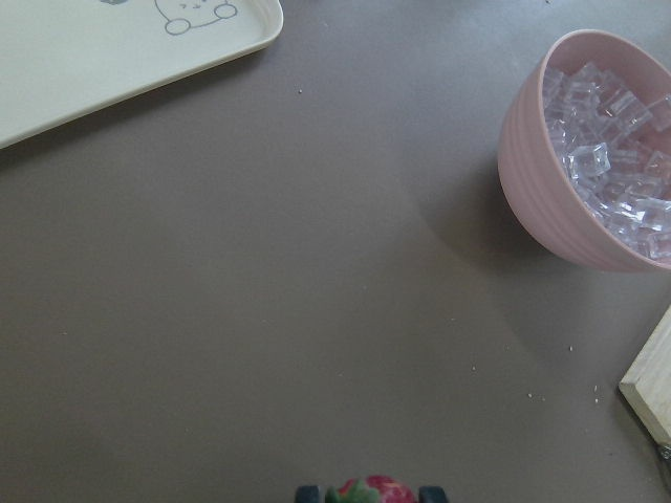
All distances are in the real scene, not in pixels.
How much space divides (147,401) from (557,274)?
341mm

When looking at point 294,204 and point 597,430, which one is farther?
point 597,430

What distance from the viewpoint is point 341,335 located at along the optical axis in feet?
1.079

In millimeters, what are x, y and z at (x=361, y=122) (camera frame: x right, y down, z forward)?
(20, -105, 388)

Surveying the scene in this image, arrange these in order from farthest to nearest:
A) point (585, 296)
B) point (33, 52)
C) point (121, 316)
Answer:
point (585, 296)
point (33, 52)
point (121, 316)

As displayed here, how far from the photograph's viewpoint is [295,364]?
0.311 meters

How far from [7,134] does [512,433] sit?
1.266 feet

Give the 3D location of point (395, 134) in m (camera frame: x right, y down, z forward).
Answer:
(0.049, -0.098, 0.398)

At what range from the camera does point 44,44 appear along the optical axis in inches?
12.03

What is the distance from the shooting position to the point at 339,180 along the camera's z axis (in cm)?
36.4

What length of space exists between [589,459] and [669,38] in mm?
557

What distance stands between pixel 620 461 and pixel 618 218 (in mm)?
196

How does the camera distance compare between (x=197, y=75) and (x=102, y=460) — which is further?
(x=197, y=75)

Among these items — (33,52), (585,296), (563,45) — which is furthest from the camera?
(585,296)

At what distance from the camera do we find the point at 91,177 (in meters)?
0.295

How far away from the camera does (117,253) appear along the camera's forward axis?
28.9cm

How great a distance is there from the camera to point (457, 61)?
45.3 cm

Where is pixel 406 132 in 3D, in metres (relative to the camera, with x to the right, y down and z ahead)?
(0.058, -0.101, 0.403)

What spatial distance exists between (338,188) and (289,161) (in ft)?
0.132

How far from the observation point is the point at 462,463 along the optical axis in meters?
0.337

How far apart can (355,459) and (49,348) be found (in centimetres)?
19.0

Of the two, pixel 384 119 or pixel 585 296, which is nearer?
pixel 384 119

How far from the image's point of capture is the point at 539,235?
0.372 metres
